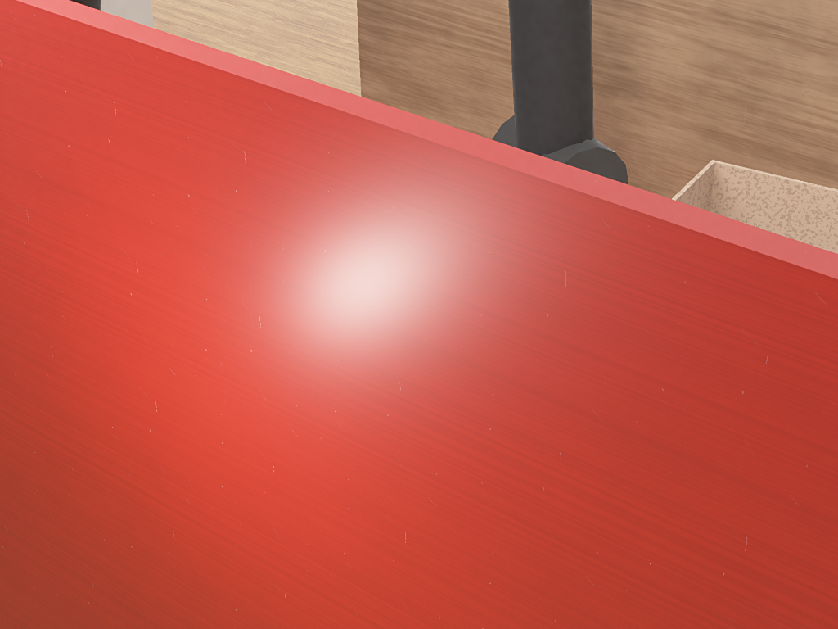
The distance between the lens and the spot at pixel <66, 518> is 127 cm.
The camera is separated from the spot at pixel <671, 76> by 198 cm.
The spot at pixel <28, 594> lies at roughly 138 cm from the camera.
